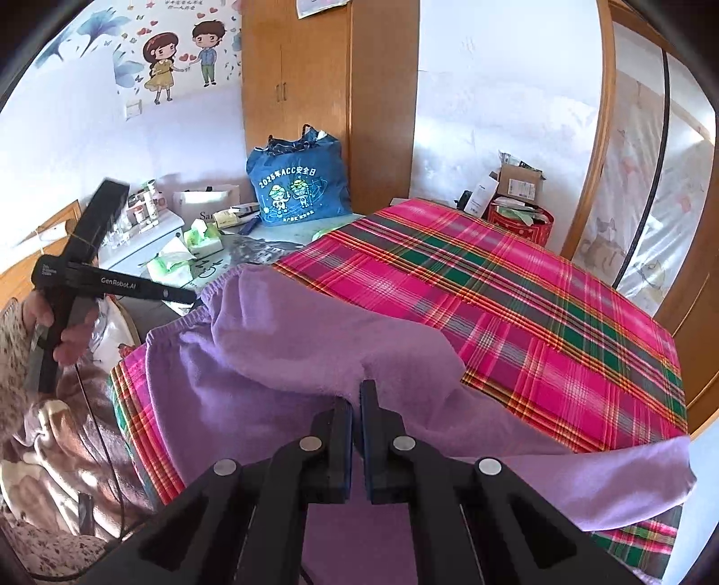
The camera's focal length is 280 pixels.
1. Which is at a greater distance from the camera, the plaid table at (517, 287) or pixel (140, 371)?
the plaid table at (517, 287)
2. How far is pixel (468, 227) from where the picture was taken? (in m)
around 0.533m
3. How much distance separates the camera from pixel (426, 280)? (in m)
around 0.387m
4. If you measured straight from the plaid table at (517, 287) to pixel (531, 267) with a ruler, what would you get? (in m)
around 0.096m
